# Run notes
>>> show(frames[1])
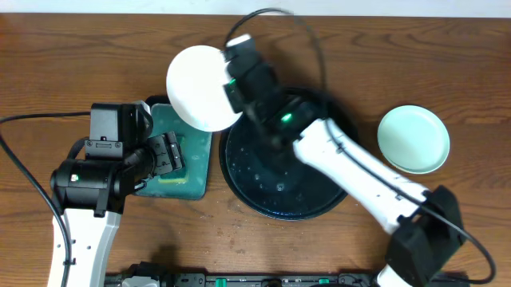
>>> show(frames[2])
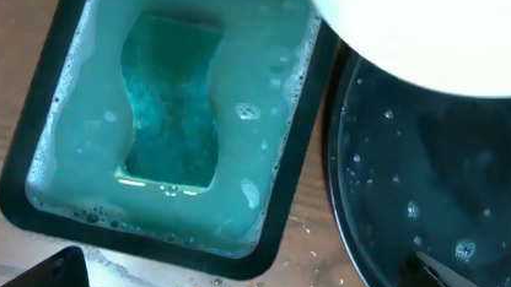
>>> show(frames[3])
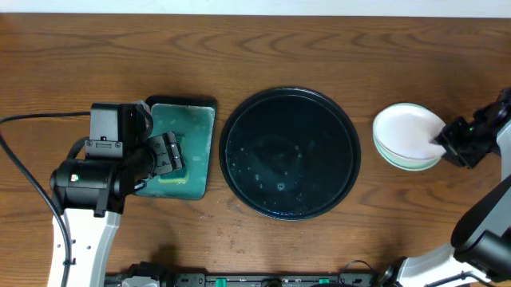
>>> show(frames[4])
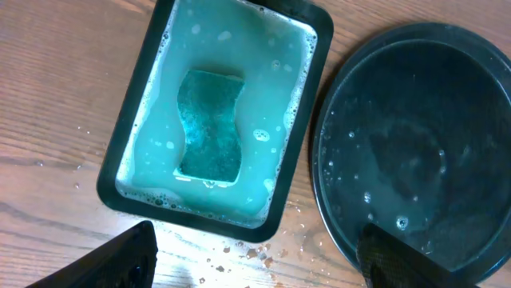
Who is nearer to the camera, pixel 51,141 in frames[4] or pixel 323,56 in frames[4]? pixel 51,141 in frames[4]
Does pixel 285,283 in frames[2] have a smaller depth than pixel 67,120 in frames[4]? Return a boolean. false
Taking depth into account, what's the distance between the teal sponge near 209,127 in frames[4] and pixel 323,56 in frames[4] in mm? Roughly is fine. ~168 mm
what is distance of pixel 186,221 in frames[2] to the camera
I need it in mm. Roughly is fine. ~304 mm
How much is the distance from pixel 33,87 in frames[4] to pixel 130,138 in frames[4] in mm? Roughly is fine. ~112 mm
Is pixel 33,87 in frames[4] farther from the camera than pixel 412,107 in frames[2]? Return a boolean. false
